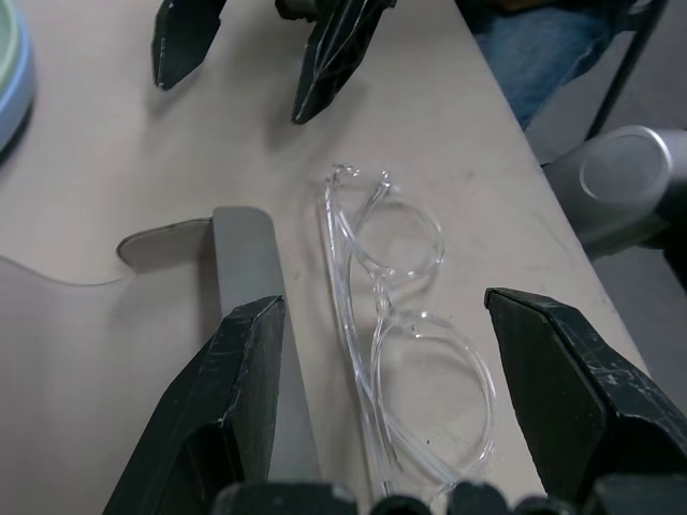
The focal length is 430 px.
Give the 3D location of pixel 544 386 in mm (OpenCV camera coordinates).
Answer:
(37, 23, 77)

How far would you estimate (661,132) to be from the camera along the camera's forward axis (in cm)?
29.2

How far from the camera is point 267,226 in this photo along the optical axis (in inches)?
5.83

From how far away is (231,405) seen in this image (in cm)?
6.3

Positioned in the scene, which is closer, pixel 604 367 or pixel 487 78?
pixel 604 367

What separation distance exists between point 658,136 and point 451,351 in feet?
0.845

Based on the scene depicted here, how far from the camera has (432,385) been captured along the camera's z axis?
142mm

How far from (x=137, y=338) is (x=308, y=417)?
0.075m

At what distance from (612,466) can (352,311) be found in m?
0.103

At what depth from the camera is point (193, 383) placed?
67 mm

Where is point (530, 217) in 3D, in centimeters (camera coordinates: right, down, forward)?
(7.6, -1.7, 17.2)

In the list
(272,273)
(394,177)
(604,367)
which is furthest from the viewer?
(394,177)

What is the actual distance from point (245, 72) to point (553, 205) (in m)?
0.156

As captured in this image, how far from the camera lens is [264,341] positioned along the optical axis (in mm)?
84

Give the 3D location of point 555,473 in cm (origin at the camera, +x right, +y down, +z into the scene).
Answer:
(3.7, 3.7, 7.3)

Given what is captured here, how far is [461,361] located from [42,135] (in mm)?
208

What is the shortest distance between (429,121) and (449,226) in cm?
5.5

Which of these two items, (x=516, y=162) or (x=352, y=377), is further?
(x=516, y=162)

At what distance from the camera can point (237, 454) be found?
0.063 meters

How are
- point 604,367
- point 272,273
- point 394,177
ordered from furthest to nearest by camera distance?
point 394,177 > point 272,273 > point 604,367

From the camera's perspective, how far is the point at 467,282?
0.159 metres

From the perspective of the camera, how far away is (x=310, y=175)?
182 mm

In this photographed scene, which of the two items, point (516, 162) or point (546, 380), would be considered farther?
point (516, 162)
